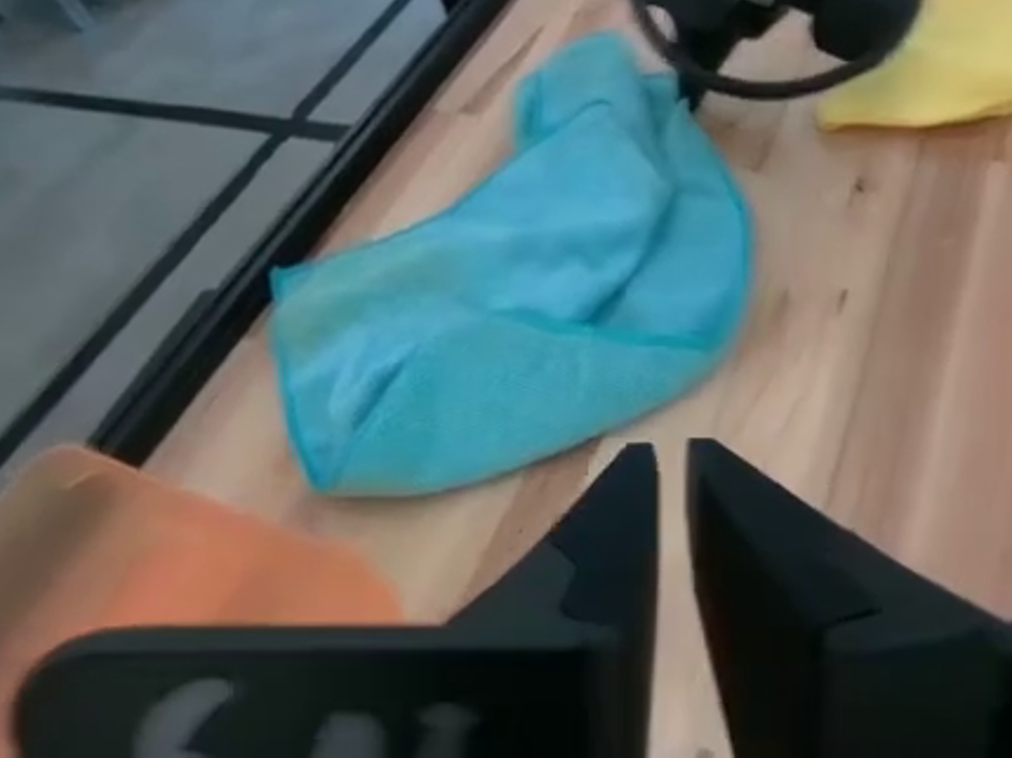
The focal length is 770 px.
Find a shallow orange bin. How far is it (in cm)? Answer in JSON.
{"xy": [100, 549], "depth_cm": 34.2}
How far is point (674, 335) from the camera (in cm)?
35.5
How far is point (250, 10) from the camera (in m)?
2.642
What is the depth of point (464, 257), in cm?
40.6
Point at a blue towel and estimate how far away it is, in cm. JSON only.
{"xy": [485, 335], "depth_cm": 35.5}
